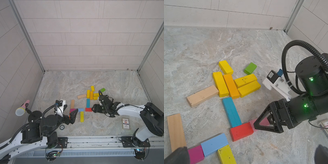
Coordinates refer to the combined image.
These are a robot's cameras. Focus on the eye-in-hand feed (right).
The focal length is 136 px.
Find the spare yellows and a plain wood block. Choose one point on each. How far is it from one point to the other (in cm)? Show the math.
Spare yellows: at (220, 83), depth ≈ 44.4 cm
Plain wood block: at (175, 132), depth ≈ 31.2 cm
Difference across the image ≈ 11.9 cm
Depth difference = 44.4 − 31.2 = 13.2 cm
Distance = √(difference across the image² + depth difference²) = √(11.9² + 13.2²) = 17.8 cm
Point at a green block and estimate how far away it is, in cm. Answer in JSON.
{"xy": [250, 68], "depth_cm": 54.5}
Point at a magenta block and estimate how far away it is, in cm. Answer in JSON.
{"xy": [196, 154], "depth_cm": 29.8}
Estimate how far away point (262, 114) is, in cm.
35.3
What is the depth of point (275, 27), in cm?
92.8
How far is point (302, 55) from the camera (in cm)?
78.8
